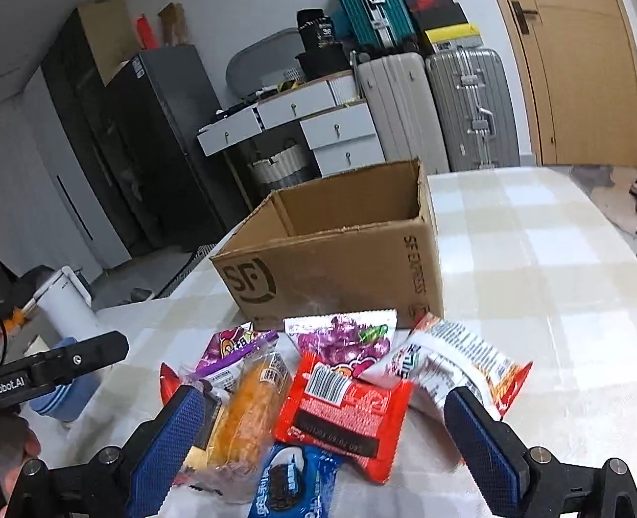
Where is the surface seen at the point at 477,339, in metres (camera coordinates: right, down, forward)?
(0.102, 0.048, 0.176)

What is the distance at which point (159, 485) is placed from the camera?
0.059 m

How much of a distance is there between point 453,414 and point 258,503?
0.421 ft

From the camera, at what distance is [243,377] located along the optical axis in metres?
0.213

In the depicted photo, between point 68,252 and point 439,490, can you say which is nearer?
point 439,490

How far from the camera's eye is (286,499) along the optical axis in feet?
0.438

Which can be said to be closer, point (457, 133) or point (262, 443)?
point (262, 443)

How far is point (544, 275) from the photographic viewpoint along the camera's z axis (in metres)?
0.236

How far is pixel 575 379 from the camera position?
145mm

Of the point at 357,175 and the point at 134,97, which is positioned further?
the point at 134,97

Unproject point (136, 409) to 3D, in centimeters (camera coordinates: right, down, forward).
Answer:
(-18.6, 14.4, 24.9)

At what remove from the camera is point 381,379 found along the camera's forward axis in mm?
171

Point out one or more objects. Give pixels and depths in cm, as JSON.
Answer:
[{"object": "white kettle", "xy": [65, 303], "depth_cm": 67.5}, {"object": "white-orange packet", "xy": [455, 362], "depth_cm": 15.5}, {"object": "open cardboard box", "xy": [336, 263], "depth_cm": 23.8}, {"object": "red packet", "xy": [343, 408], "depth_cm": 16.0}, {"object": "blue cookie packet", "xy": [291, 498], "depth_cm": 13.3}]

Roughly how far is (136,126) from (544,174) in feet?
6.802

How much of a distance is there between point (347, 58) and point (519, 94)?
98.5cm

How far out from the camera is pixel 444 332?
7.03 inches

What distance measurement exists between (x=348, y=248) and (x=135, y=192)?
2.310m

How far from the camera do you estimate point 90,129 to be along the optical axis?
1763 mm
